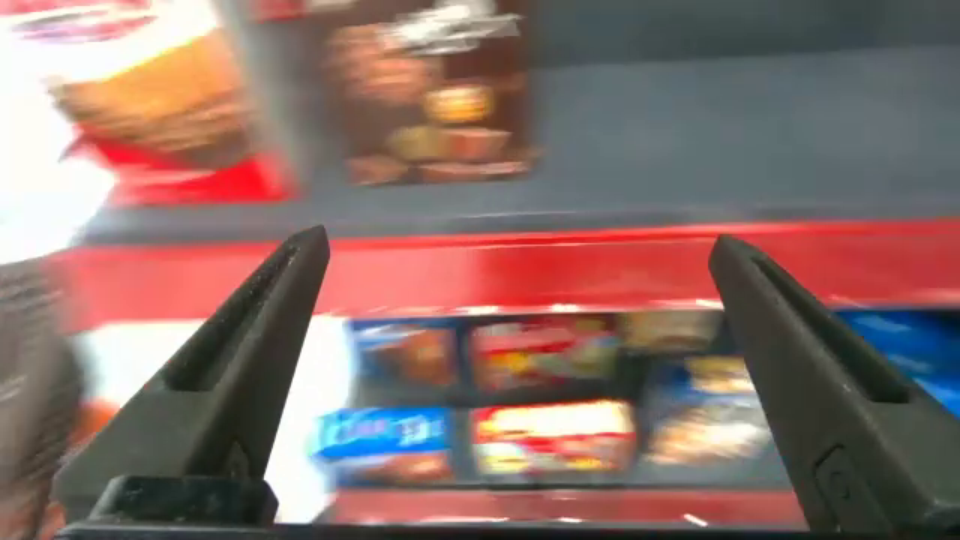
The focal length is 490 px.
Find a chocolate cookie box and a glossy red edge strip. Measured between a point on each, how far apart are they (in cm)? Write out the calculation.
Chocolate cookie box: at (422, 59), depth: about 18.5 cm
Glossy red edge strip: at (867, 263), depth: about 21.1 cm
Offset in the image plane: about 20.5 cm
Depth offset = 21.1 - 18.5 = 2.6 cm
Straight-line distance = sqrt(offset in the image plane^2 + depth offset^2) = sqrt(20.5^2 + 2.6^2) = 20.7 cm
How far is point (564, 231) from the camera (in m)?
0.22
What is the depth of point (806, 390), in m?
0.09
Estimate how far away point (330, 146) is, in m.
0.25
